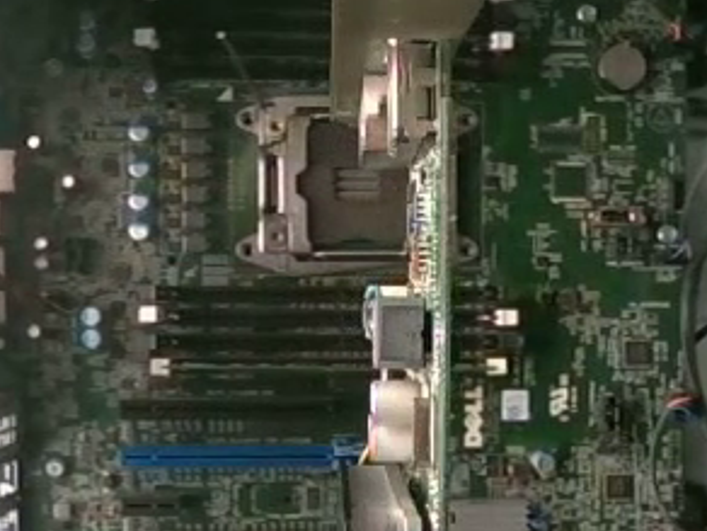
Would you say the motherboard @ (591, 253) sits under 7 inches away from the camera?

Nope

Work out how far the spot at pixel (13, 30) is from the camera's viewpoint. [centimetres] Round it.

41 centimetres

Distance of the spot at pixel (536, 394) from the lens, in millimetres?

409 millimetres

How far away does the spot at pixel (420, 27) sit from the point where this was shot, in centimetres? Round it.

14 centimetres

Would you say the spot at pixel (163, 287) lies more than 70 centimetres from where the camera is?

Nope

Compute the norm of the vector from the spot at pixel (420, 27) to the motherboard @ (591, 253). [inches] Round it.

12 inches

